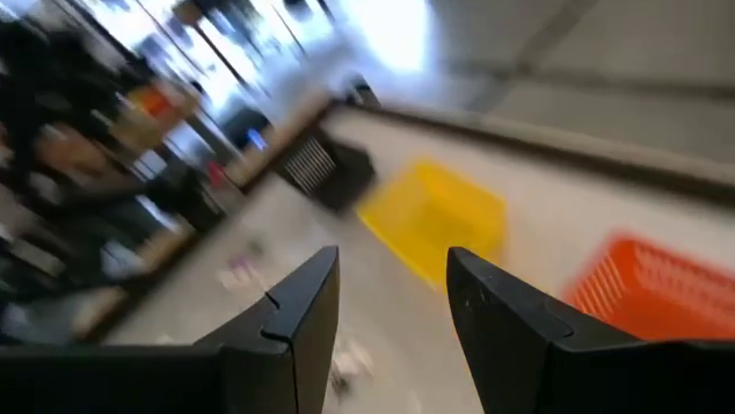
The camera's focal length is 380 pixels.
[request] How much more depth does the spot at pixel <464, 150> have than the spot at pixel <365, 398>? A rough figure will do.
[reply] 0.11 metres
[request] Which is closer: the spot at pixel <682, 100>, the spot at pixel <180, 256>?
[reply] The spot at pixel <180, 256>
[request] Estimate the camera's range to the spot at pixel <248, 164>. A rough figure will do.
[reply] 0.65 metres
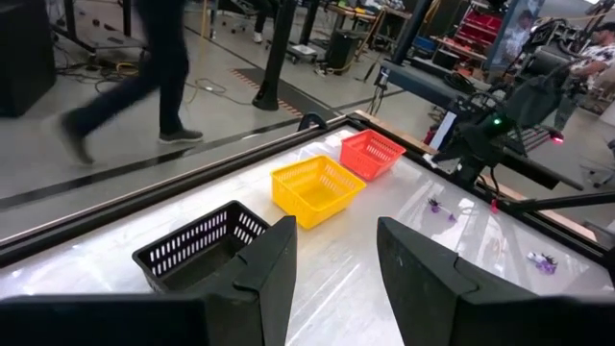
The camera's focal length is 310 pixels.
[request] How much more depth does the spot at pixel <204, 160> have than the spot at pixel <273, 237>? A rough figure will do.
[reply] 1.93 metres
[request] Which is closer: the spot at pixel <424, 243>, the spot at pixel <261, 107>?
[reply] The spot at pixel <424, 243>
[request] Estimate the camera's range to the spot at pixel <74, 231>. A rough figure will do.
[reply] 0.38 metres
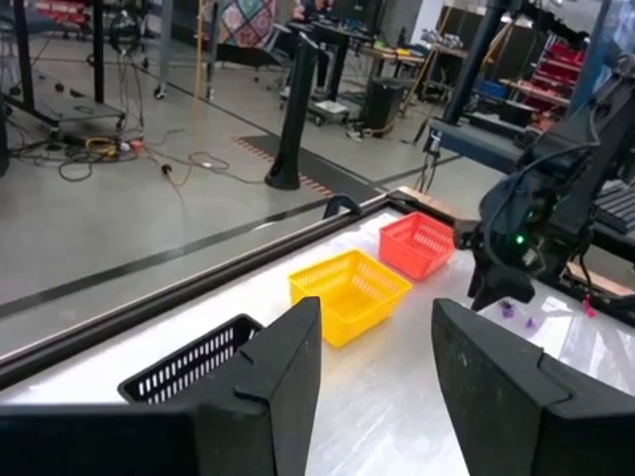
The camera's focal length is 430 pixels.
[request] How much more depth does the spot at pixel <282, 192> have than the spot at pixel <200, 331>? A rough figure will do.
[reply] 2.47 metres
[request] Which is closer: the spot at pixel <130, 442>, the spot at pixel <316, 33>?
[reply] The spot at pixel <130, 442>
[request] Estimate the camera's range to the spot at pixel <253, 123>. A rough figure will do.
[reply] 4.18 metres
